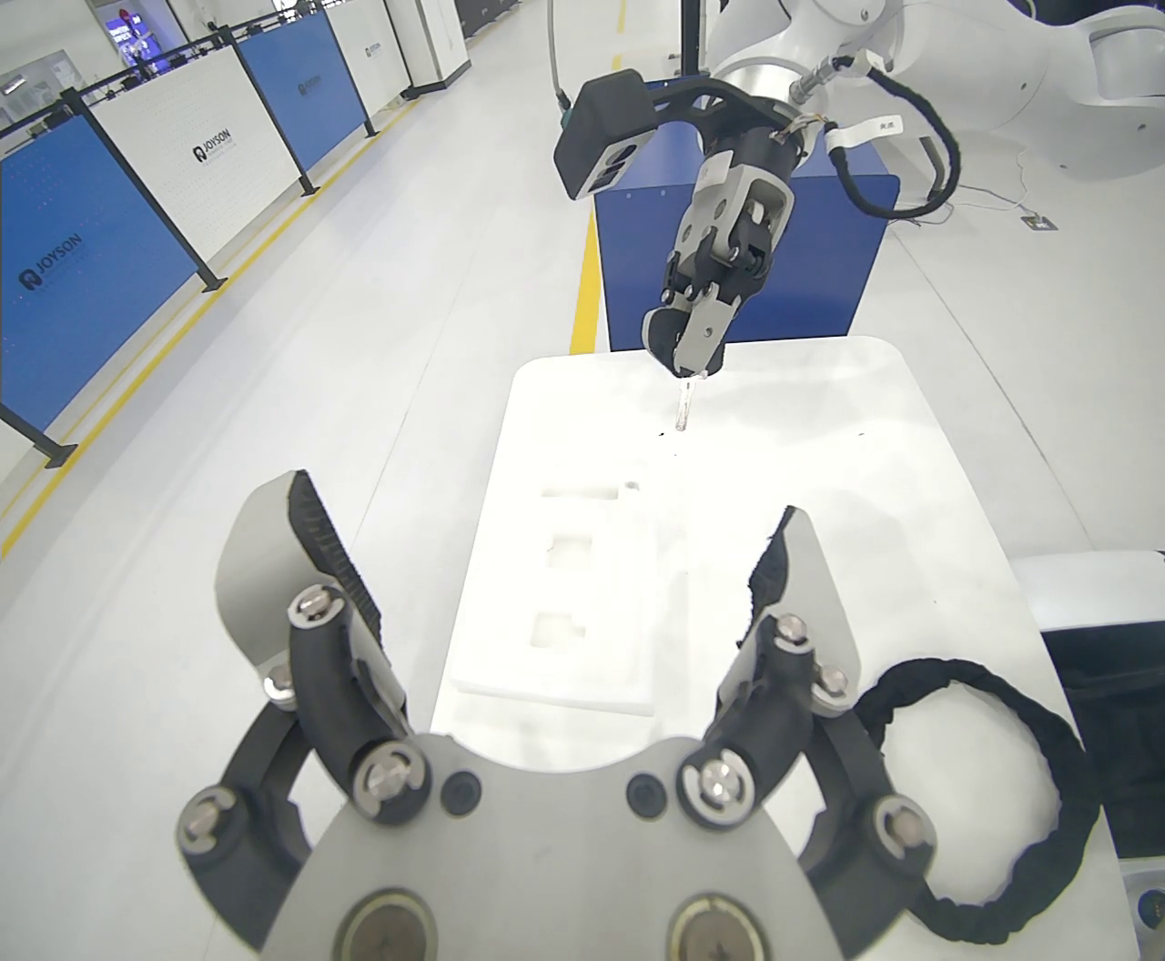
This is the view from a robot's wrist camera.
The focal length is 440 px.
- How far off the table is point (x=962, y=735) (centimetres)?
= 0.0
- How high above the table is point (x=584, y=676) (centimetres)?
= 2.9
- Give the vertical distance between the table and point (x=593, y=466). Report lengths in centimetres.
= 3.2
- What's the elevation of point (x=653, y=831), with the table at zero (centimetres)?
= 38.9
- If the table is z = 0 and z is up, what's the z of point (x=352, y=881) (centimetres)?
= 39.7
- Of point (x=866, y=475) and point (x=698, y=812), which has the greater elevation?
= point (x=698, y=812)
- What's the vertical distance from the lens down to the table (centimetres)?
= 46.0
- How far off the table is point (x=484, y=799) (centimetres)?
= 39.2
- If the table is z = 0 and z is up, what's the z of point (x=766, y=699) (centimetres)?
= 37.4
